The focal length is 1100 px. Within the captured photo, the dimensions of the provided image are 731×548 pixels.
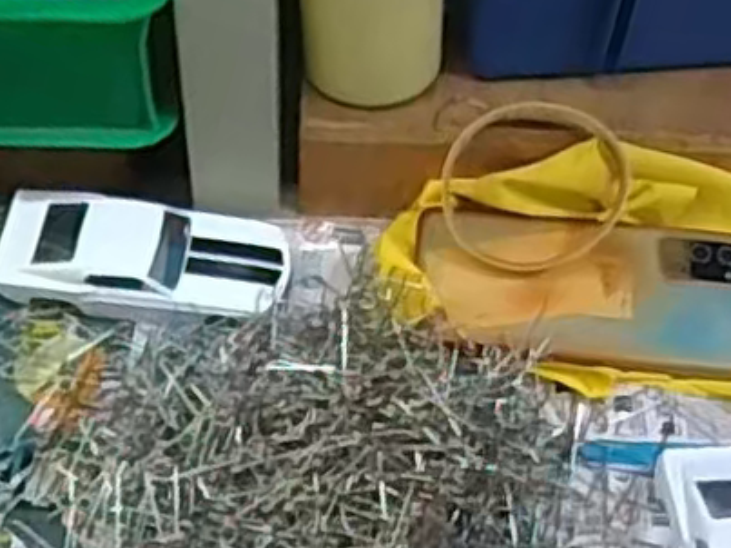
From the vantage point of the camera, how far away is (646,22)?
20.36 inches

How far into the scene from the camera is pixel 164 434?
17.78 inches

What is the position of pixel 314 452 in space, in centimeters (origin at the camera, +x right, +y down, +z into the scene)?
(-2.0, 6.9, 42.7)

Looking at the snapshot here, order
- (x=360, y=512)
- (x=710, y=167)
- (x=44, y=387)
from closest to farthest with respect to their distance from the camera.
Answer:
(x=360, y=512) < (x=44, y=387) < (x=710, y=167)

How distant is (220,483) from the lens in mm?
432

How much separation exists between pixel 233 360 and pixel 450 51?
0.608ft

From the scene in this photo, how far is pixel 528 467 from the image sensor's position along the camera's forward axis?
457 mm

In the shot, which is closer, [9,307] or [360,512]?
[360,512]

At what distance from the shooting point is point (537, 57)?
0.535 meters

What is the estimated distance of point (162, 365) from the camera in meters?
0.481

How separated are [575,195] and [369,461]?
0.182 meters

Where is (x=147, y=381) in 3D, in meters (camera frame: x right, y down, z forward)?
(-0.094, 0.047, 0.480)

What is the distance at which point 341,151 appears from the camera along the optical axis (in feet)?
1.768

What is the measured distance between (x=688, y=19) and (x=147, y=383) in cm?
30.6

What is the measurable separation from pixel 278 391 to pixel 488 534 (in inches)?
4.04

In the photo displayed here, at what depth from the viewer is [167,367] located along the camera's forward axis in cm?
48.0

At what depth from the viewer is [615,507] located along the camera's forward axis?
463mm

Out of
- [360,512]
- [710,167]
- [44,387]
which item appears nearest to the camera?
[360,512]

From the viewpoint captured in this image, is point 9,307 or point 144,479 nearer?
point 144,479

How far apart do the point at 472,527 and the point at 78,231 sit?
0.733 feet

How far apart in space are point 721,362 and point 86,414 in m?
0.288

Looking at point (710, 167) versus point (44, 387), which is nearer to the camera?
point (44, 387)

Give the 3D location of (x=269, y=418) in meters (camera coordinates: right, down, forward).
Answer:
(-0.038, 0.057, 0.436)
